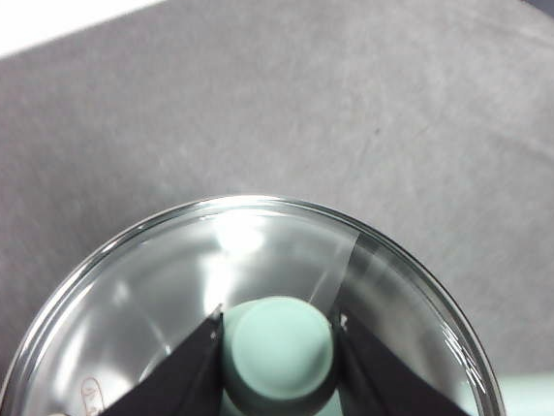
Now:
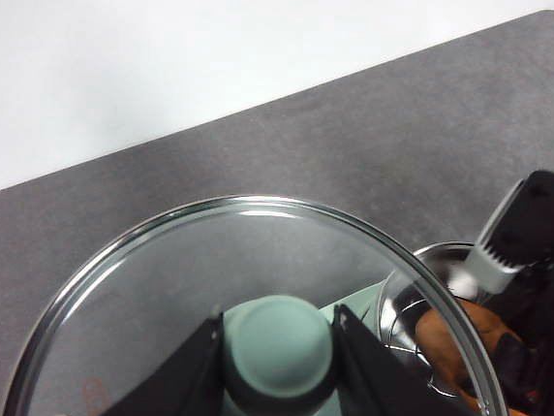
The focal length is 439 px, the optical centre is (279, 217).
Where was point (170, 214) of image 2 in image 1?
moved
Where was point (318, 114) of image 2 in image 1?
[80, 67]
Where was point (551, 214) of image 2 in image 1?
moved
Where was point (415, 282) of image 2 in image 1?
moved
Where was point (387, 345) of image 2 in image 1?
moved
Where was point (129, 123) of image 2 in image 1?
out of view
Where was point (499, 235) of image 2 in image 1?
moved
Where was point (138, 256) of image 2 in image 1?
moved
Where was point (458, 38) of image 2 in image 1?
out of view
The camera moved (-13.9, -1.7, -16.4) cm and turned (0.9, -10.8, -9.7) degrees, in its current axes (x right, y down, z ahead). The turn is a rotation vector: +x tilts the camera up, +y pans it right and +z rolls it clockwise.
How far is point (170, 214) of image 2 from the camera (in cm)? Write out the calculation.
Match in image 1: it moved, so can't triangulate
Estimated depth ≈ 17.2 cm
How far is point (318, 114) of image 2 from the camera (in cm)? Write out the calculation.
Match in image 1: (80, 67)
Lens distortion: small
Without the rotation = (80, 67) rotated by (-0.9, 10.8, 9.7) degrees = (198, 60)
Disparity in x = 198 − 318 = -120 px
Pixels from centre = 198 − 279 = -81 px
Depth = (focal length × move right − pixels from centre × move ahead) ÷ disparity = (439 × (-13.9) − (-81) × (-16.4)) ÷ (-120) = (-6102.1 − 1328.4) ÷ (-120) = -7430.5 ÷ (-120) = 61.9 cm
